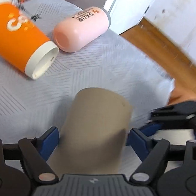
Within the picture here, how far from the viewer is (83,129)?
0.12 metres

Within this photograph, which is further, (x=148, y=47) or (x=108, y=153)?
(x=148, y=47)

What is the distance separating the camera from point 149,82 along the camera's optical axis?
31.5cm

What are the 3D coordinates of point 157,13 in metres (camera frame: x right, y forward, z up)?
(0.685, 1.548, 0.954)

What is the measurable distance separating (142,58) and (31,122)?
26.8 centimetres

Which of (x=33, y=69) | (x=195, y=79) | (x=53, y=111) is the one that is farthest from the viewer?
(x=195, y=79)

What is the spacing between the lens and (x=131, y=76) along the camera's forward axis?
303 mm

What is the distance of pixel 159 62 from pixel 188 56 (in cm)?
48.4

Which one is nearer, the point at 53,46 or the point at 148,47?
the point at 53,46

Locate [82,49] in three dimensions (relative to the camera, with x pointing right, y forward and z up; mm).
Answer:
(-28, 292, 92)

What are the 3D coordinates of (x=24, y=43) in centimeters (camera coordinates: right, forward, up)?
(-9.5, 18.3, 7.0)

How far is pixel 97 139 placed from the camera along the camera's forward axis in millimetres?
119

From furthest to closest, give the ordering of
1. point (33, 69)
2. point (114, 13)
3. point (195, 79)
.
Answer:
1. point (195, 79)
2. point (114, 13)
3. point (33, 69)

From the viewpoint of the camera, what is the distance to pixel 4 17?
17.4cm

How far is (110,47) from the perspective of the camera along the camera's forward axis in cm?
32.2

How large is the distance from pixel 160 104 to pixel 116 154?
209 mm

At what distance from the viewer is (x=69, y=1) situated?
0.87 metres

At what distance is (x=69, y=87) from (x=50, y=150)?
137 millimetres

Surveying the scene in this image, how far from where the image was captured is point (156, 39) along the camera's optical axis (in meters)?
1.74

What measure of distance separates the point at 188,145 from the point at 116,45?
280 mm

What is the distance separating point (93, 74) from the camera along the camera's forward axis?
10.71 inches

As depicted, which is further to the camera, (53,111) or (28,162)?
(53,111)

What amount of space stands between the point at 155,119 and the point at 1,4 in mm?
286
